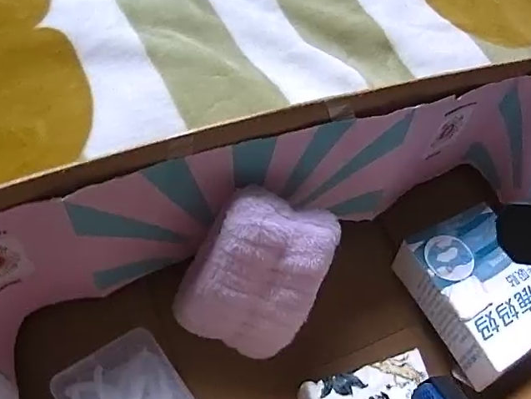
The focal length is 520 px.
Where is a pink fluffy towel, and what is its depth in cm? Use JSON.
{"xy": [247, 291], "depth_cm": 21.2}
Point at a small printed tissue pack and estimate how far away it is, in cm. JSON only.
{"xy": [493, 306], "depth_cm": 22.8}
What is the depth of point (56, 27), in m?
0.36
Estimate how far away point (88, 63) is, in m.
0.34
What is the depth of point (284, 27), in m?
0.39
